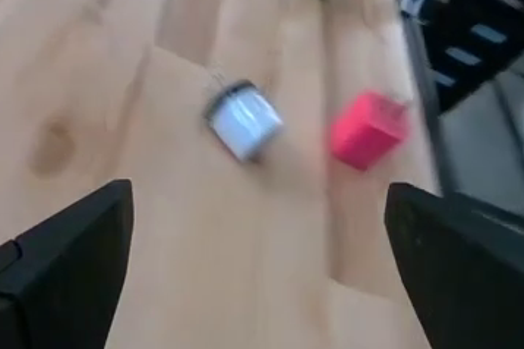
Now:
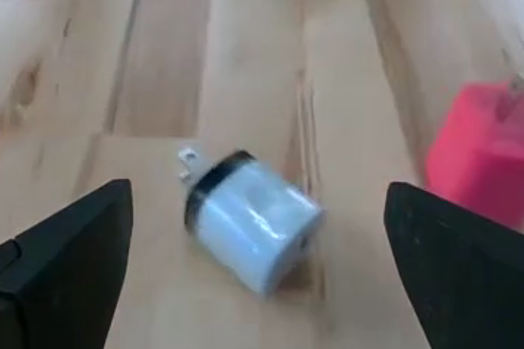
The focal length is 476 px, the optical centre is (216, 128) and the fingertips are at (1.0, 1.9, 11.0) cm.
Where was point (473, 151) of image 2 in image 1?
[362, 121]
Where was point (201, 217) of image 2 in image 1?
[220, 113]
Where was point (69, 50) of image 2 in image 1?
out of view
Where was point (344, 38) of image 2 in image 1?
[304, 40]
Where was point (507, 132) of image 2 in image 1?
[380, 118]
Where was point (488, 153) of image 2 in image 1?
[369, 125]
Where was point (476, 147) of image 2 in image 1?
[365, 121]
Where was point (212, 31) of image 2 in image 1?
[226, 6]
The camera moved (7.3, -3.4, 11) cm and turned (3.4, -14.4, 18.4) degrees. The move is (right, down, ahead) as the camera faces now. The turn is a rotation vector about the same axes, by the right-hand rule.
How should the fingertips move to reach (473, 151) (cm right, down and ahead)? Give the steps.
In image 1: (362, 121)
Lens distortion: small
Without the rotation = (362, 121) rotated by (-3.4, 14.4, -18.4) degrees = (498, 78)
Shift in y = 78 - 151 = -73 px
Pixels from centre = 78 - 128 = -50 px
Depth = (focal length · move down - pixels from centre · move ahead) / shift = (476 · (-3.4) - (-50) · 11) / (-73) = (-1618.4 - (-550)) / (-73) = -1068.4 / (-73) = 14.6 cm
Right of the camera = (x - centre x) · depth / focal length = (473 - 216) · 14.6 / 476 = 7.9 cm
Down from the camera = (y - centre y) · depth / focal length = (151 - 128) · 14.6 / 476 = 0.7 cm
From the fingertips = (right, down, depth) - fingertips = (7.9, 0.7, 14.6) - (1.0, 1.9, 11.0) = (6.9, -1.2, 3.6) cm
Between the fingers? no
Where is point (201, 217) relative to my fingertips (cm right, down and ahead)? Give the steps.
In image 1: (220, 113)
Lens distortion: small
Without the rotation = (220, 113) rotated by (-3.4, 14.4, -18.4) degrees = (340, 121)
Shift in x = 340 - 201 = 139 px
Pixels from centre = 340 - 216 = 124 px
Depth = (focal length · move right - pixels from centre · move ahead) / shift = (476 · 7.3 - 124 · 11) / 139 = (3474.8 - 1364) / 139 = 2110.8 / 139 = 15.2 cm
Right of the camera = (x - centre x) · depth / focal length = (201 - 216) · 15.2 / 476 = -0.5 cm
Down from the camera = (y - centre y) · depth / focal length = (217 - 128) · 15.2 / 476 = 2.8 cm
From the fingertips = (right, down, depth) - fingertips = (-0.5, 2.8, 15.2) - (1.0, 1.9, 11.0) = (-1.5, 0.9, 4.2) cm
Between the fingers? no
